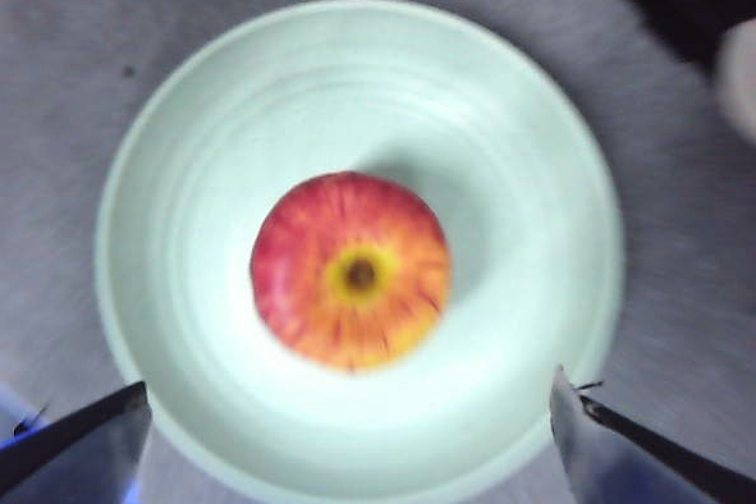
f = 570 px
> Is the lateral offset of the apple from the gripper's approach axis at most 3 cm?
Yep.
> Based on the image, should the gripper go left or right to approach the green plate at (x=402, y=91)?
Right.
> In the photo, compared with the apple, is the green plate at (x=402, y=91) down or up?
Up.
